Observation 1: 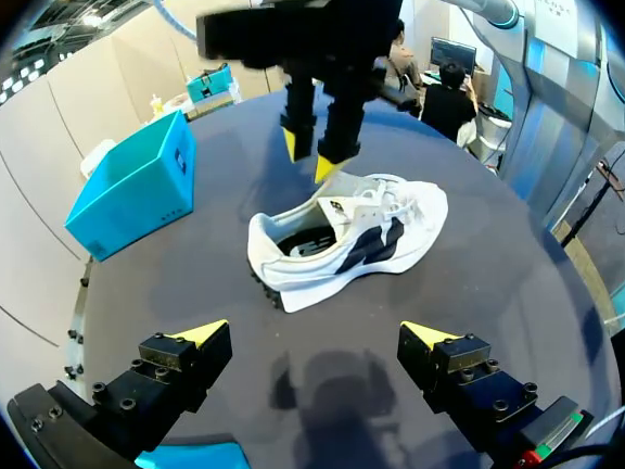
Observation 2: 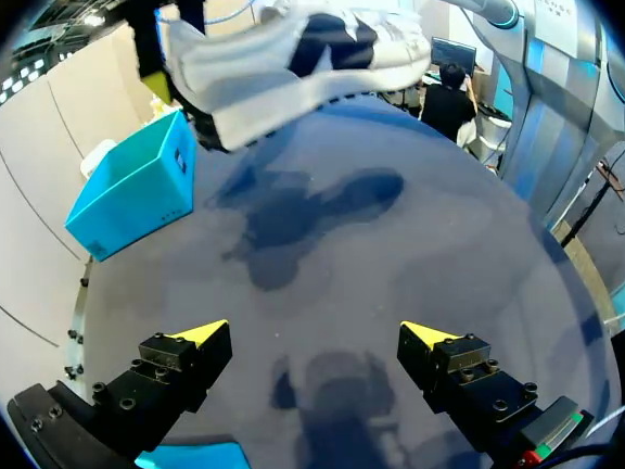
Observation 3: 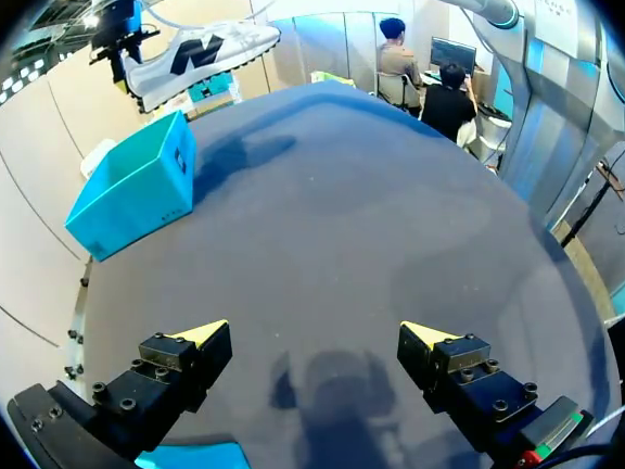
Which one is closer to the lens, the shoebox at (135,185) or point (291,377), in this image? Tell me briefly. I'd say point (291,377).
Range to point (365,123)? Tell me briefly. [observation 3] Close to 567 millimeters.
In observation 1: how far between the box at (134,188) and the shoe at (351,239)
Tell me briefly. Straight line: 387 millimeters.
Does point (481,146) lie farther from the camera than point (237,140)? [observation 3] yes
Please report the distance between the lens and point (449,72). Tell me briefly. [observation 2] About 1099 millimeters.
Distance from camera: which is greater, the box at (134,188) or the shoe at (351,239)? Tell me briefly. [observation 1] My answer is the box.
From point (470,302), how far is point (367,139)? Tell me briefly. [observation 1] Close to 421 millimeters.
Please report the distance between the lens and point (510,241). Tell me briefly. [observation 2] Close to 288 millimeters.
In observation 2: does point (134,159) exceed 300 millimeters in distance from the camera yes
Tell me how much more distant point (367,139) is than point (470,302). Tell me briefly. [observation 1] About 264 millimeters further away.
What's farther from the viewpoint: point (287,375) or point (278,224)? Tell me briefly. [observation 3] Looks like point (278,224).
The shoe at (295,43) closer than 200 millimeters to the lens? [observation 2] yes
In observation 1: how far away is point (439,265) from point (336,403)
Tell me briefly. It comes to 225 millimeters.
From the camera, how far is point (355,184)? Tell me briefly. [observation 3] It's 409 millimeters away.
